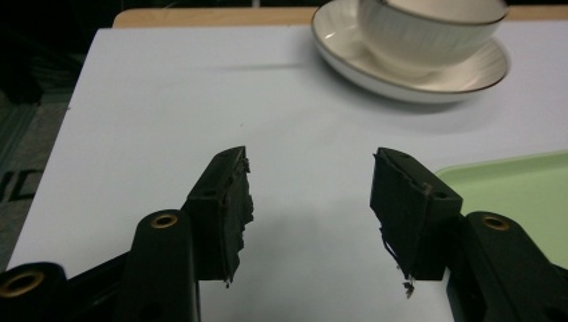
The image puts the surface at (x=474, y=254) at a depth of 62 millimeters.
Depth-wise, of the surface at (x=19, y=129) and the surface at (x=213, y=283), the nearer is the surface at (x=213, y=283).
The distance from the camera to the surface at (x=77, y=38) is 1201 millimeters.
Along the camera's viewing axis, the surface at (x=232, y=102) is 238 millimeters out.
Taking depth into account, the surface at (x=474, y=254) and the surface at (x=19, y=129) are 1398 millimeters apart.
